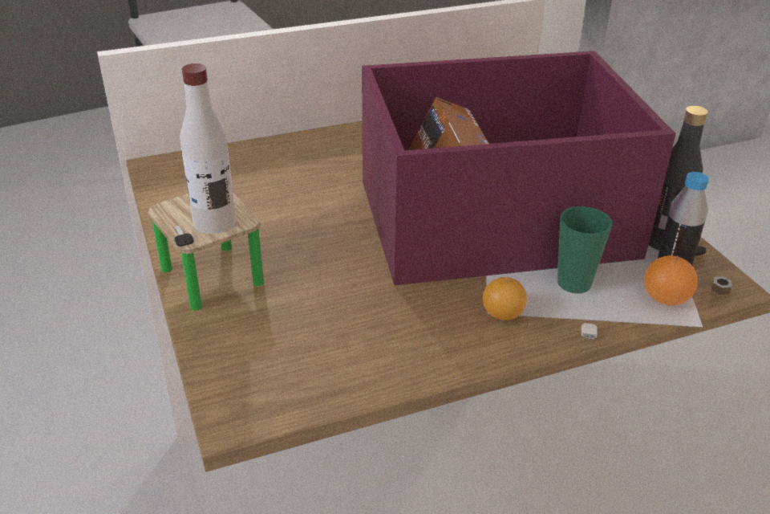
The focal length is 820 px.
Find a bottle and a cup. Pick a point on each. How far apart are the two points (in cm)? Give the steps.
Bottle: pixel (205, 157), depth ≈ 106.7 cm
Cup: pixel (581, 246), depth ≈ 115.5 cm
Gap across the image ≈ 52.2 cm
Depth gap = 115.5 − 106.7 = 8.8 cm
Total distance = √(gap across the image² + depth gap²) = √(52.2² + 8.8²) = 52.9 cm
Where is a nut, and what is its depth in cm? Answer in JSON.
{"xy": [721, 285], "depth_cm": 121.4}
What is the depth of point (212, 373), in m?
1.074
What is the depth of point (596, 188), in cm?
118.6
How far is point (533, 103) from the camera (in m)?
1.416
